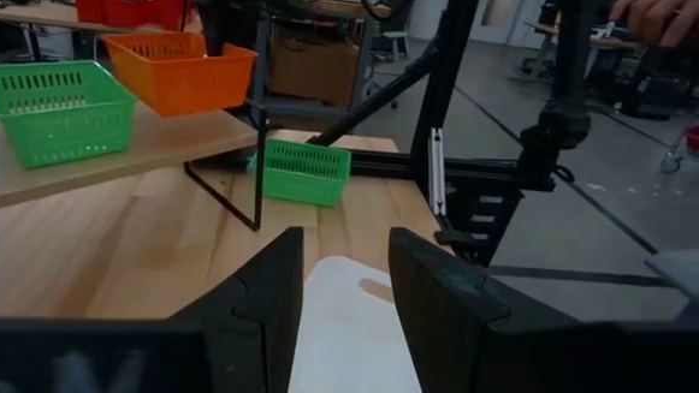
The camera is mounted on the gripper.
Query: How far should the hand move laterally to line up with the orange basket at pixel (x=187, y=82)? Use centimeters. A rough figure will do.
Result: About 13 centimeters left, I think.
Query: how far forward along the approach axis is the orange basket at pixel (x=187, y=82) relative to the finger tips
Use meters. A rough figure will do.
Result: 0.27 meters.
